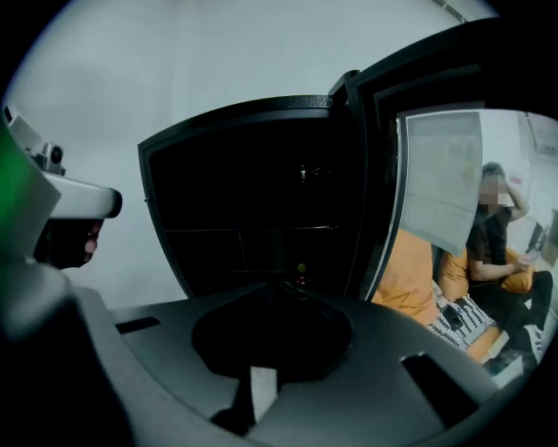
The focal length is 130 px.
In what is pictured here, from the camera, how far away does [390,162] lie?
0.306 feet

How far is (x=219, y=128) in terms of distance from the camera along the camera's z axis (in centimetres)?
14.7

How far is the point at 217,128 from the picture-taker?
0.147 m

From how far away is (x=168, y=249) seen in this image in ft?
0.727

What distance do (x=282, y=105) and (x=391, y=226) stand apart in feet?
0.612

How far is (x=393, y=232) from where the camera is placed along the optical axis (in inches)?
4.39

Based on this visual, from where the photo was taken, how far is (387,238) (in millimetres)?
114

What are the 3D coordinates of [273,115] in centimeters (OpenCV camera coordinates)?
(-0.7, -12.8, 13.8)

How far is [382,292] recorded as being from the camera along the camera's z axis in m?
0.384

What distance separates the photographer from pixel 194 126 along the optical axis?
14.6 centimetres

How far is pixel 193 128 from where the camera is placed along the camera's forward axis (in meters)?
0.147

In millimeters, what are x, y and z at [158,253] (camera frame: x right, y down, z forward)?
(-561, 161, 476)

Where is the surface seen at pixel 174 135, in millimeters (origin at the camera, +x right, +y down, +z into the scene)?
(-160, -128, 151)
